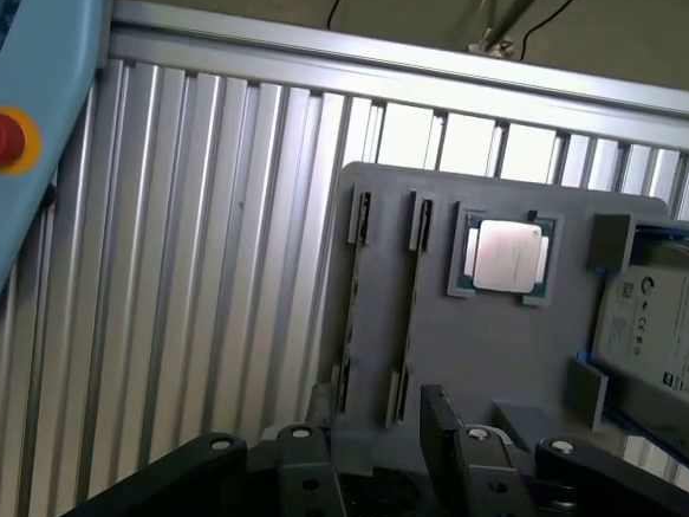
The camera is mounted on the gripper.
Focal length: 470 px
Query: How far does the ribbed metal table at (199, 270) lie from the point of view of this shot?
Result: 30.5 cm
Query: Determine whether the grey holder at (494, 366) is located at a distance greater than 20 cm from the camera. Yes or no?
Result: yes
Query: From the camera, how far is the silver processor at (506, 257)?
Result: 28.0 cm
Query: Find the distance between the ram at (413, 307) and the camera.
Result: 28.6 cm
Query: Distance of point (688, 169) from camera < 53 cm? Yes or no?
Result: yes
